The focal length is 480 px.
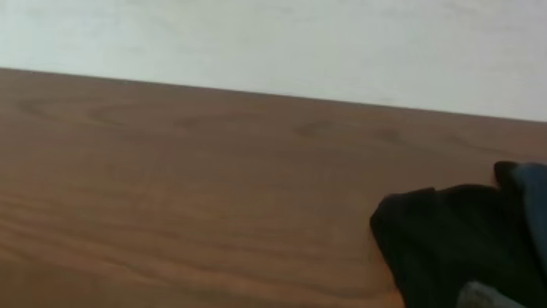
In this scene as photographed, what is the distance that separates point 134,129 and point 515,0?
0.435m

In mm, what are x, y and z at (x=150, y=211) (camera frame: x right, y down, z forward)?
(-102, 48, 383)

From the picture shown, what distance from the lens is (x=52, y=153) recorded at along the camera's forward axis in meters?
0.443

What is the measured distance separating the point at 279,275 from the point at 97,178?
190 mm

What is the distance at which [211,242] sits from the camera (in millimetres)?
358

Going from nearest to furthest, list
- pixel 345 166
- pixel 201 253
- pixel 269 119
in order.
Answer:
pixel 201 253 → pixel 345 166 → pixel 269 119

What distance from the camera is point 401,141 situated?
531mm

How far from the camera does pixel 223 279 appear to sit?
1.078ft

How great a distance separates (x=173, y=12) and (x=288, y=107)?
0.178 meters

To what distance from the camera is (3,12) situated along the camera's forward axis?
568 mm

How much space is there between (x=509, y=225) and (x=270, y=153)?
0.214 metres

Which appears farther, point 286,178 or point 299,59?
point 299,59

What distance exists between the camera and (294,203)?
1.360 ft

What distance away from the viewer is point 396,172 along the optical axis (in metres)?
0.476

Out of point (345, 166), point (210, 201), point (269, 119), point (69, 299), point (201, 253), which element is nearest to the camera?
point (69, 299)

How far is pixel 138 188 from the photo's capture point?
0.407 m

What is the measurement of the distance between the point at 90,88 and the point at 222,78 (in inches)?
6.59

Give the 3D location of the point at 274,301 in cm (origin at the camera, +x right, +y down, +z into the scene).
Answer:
(0.0, 9.8, 31.8)

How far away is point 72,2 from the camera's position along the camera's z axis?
556mm

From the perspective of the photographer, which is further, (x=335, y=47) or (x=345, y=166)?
(x=335, y=47)

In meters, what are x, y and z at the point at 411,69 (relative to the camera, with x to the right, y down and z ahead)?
(0.160, -0.100, 0.584)

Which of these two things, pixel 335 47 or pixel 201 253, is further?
pixel 335 47

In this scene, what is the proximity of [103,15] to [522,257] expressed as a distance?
0.499 m
